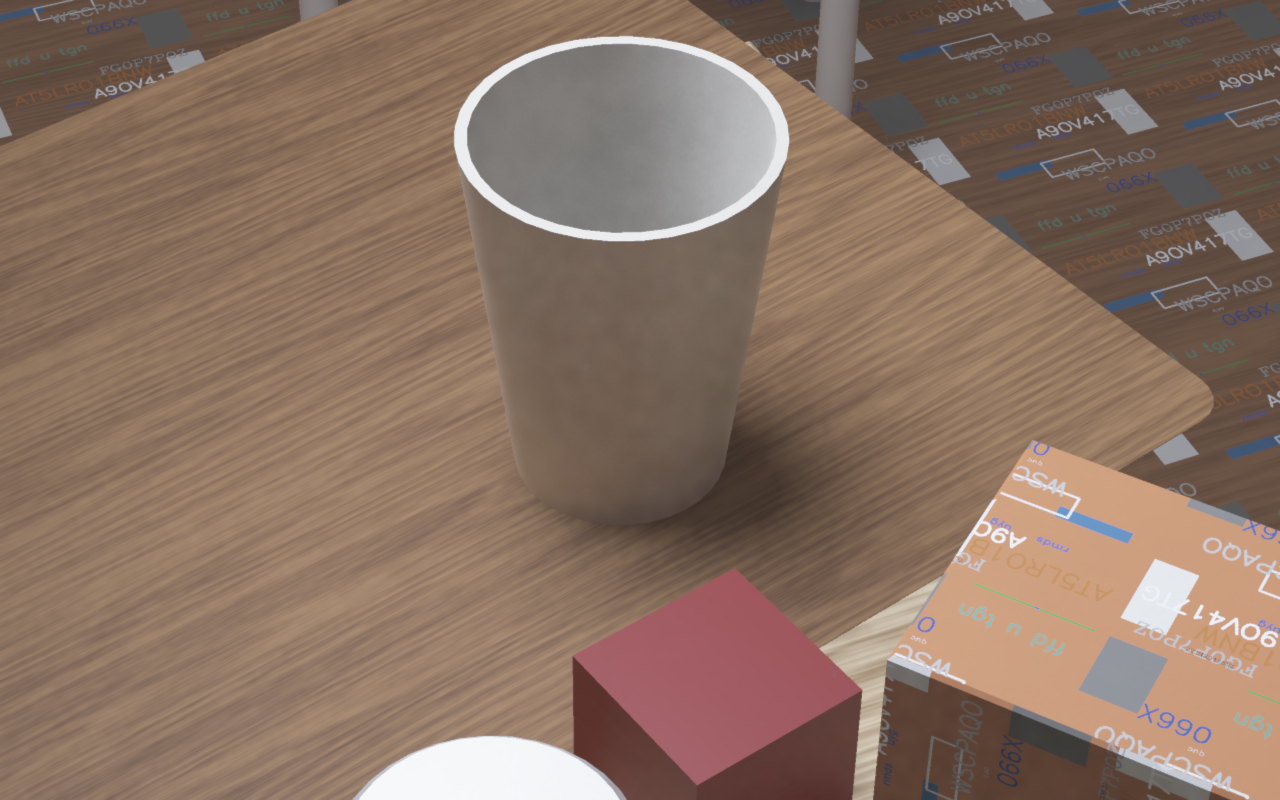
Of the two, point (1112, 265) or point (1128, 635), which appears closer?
point (1128, 635)

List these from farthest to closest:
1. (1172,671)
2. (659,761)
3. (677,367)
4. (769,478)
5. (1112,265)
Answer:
1. (1112,265)
2. (769,478)
3. (677,367)
4. (659,761)
5. (1172,671)

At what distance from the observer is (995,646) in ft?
1.595

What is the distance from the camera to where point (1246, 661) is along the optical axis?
0.484 metres

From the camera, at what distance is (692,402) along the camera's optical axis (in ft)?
2.319

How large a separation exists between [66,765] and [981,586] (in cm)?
27.2

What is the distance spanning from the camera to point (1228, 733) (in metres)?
0.472

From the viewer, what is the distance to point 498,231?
67.1 centimetres

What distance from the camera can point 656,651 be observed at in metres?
0.641

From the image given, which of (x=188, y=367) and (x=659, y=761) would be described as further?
(x=188, y=367)

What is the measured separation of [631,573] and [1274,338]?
59.90 inches

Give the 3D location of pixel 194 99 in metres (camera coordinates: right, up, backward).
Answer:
(-0.138, 0.093, -0.870)

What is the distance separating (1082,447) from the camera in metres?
0.759

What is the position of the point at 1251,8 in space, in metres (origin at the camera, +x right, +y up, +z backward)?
(0.539, 0.345, -2.483)

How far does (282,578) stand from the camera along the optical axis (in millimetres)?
721

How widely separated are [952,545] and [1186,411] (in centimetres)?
8.6

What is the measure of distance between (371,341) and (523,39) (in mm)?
150
